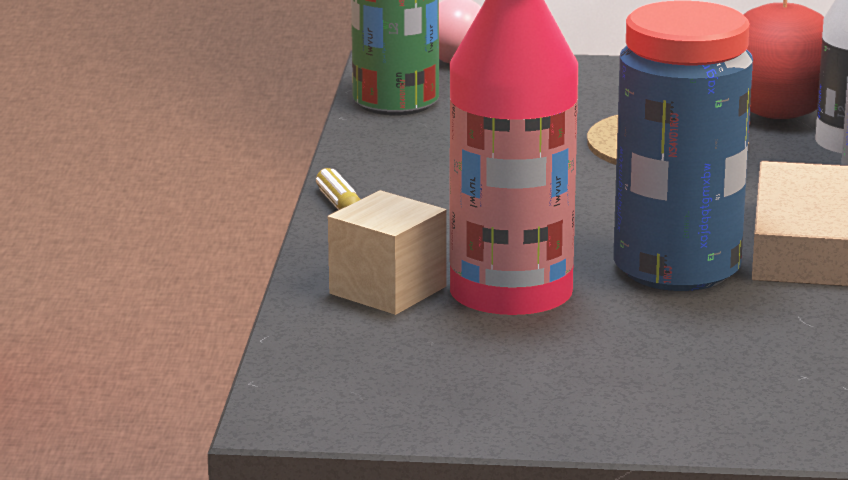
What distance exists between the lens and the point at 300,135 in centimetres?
361.1

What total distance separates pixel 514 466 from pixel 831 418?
150 millimetres

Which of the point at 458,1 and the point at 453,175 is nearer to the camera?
the point at 453,175

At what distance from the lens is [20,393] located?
2807 mm

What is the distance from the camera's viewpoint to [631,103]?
114.0cm

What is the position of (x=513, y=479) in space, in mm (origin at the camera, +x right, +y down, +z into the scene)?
(39, 105, 1011)

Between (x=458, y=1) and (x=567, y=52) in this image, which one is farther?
(x=458, y=1)

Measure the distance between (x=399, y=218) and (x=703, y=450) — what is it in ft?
0.707

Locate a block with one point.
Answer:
(387,251)

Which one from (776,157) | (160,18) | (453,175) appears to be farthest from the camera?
(160,18)

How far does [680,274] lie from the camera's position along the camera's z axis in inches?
45.67

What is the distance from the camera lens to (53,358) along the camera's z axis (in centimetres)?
289.4

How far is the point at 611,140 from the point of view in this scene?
1.354 metres

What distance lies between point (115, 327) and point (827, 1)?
55.30 inches

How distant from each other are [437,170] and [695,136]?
0.752 ft

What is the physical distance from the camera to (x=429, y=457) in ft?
3.320

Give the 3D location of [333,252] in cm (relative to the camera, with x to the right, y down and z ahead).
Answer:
(-4.5, 0.6, 115.8)

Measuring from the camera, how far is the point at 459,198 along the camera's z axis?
3.727ft
